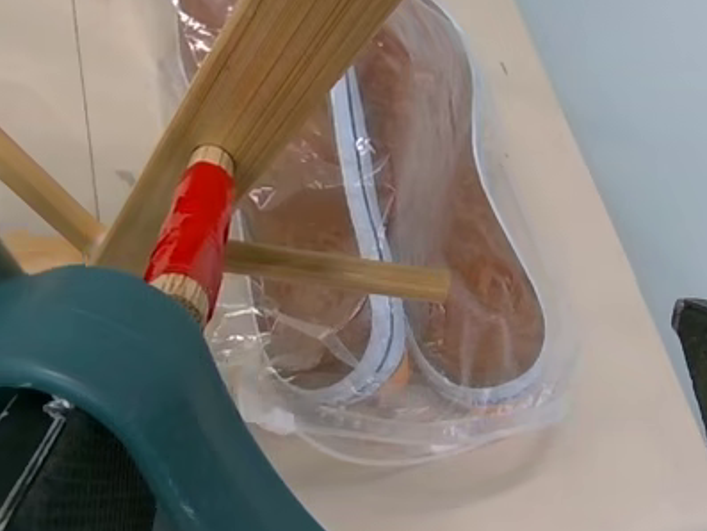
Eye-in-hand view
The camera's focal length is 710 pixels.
> Distance of the spot at pixel (269,517) from the lens? Tell me briefly.
It's 3.0 inches away.
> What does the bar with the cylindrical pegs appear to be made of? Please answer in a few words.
Light-coloured wood
> From where this photo was taken, how far away is the spot located at (141,414)? Tell me briefly.
I'd say 2.6 inches.
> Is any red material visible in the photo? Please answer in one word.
Yes
> Along the viewing direction, how far away is the spot at pixel (141,503)? Tell me briefly.
It's about 3.0 inches away.
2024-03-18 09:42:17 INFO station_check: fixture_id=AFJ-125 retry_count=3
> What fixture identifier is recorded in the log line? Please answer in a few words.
AFJ-125
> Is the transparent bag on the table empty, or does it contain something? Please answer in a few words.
It contains something
